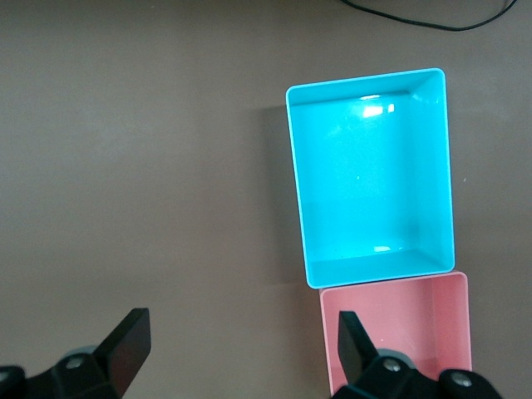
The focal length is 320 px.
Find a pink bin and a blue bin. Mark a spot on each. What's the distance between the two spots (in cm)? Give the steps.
Pink bin: at (416, 316), depth: about 61.9 cm
Blue bin: at (370, 136), depth: about 58.0 cm
Difference in the image plane: about 35.5 cm
Depth difference = 61.9 - 58.0 = 3.9 cm
Straight-line distance = sqrt(difference in the image plane^2 + depth difference^2) = sqrt(35.5^2 + 3.9^2) = 35.7 cm
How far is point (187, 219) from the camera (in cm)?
60.2
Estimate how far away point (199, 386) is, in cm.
64.6
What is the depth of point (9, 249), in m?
0.611
